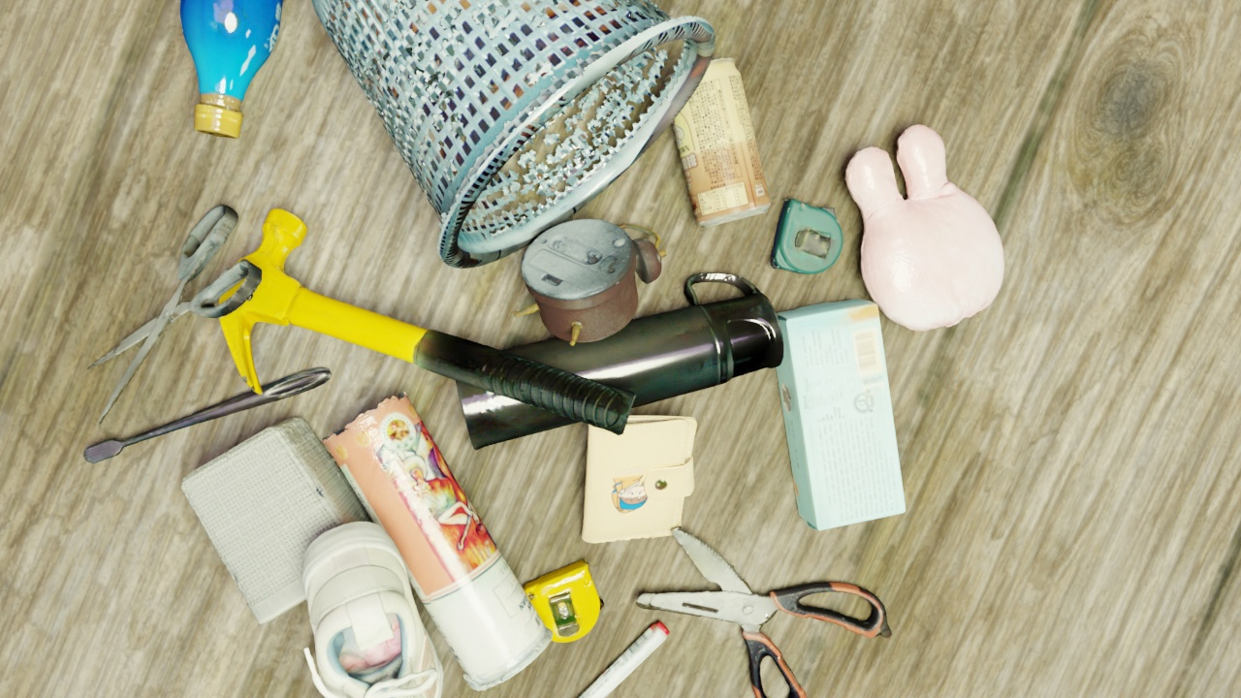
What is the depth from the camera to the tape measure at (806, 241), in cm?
70.7
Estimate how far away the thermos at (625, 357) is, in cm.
68.0
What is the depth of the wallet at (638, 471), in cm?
68.2
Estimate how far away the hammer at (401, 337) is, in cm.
61.8
